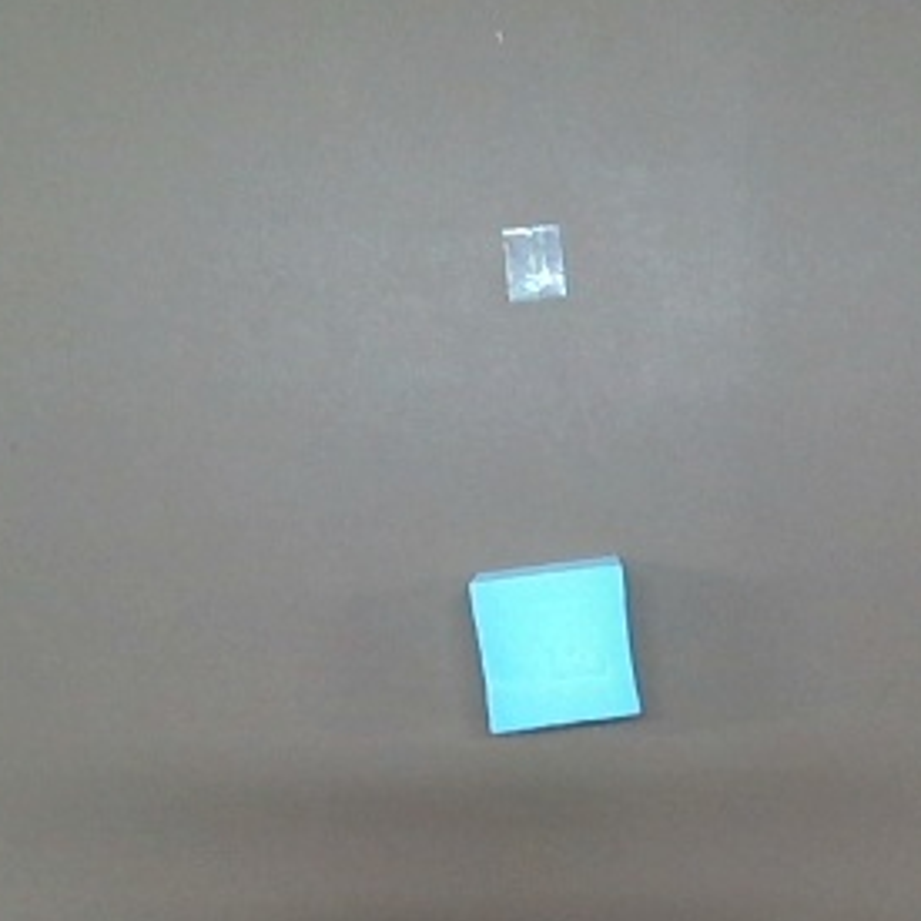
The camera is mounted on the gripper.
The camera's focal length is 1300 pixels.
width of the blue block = 5.7 cm
